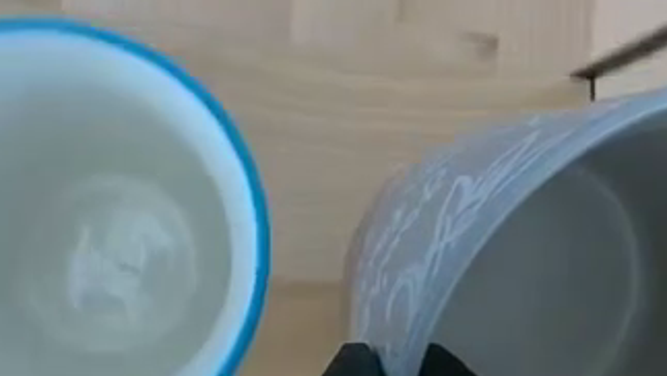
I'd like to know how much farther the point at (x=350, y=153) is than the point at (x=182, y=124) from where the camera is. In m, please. 0.11
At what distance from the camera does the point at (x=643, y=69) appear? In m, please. 0.32
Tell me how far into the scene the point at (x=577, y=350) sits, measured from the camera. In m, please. 0.16
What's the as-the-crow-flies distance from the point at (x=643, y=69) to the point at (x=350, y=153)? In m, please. 0.16
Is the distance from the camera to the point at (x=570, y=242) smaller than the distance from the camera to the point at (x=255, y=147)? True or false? True.
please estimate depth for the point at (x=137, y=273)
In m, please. 0.23
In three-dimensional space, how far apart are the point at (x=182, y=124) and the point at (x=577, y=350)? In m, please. 0.11
